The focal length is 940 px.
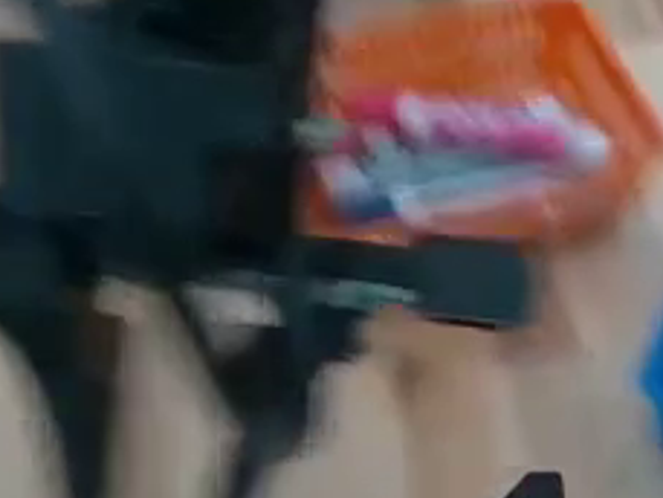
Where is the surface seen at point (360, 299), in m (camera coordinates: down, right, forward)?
(0.013, 0.008, 0.248)

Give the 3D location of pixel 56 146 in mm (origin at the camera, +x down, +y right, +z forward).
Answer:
(-20, -52, 205)

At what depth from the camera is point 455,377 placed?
0.384m

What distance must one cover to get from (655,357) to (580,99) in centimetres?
16.0

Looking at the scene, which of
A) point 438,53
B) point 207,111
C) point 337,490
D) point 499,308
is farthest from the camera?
point 438,53

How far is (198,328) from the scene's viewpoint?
25.5 centimetres

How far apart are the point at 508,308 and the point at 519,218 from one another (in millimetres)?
169

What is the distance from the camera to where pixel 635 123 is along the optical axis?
1.273 feet

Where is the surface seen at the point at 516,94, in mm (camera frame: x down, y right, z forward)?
(-75, 90, 454)

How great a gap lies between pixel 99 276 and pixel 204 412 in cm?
14.1

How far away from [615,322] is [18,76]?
0.872ft

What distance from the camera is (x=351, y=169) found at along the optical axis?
425mm

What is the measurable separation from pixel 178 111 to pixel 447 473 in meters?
0.212

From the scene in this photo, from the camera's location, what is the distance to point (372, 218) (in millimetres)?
413

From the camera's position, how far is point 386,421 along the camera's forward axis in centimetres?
37.6

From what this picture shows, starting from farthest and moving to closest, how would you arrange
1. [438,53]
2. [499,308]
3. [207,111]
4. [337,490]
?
[438,53] → [337,490] → [499,308] → [207,111]

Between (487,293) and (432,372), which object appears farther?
(432,372)

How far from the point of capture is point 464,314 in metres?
0.230

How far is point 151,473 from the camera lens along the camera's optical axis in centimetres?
37.6

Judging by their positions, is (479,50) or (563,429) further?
(479,50)

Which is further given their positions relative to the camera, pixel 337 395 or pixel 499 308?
pixel 337 395

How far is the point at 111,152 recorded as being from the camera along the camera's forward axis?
198 mm

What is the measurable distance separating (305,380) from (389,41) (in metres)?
0.227
